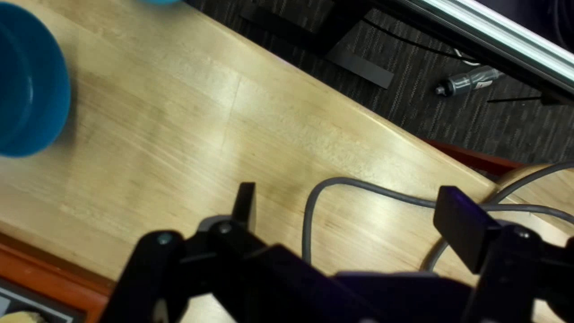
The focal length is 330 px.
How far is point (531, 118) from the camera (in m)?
1.18
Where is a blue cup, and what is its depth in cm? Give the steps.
Location: (55, 89)
Edge pixels: (35, 16), (35, 153)
Apparent span = 153 - 16 = 137 px
Physical span: about 8.5 cm
Depth = focal length * physical span / apparent span = 330 * 8.5 / 137 = 20.5 cm
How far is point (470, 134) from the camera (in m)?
1.16
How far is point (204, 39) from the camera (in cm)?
24.4
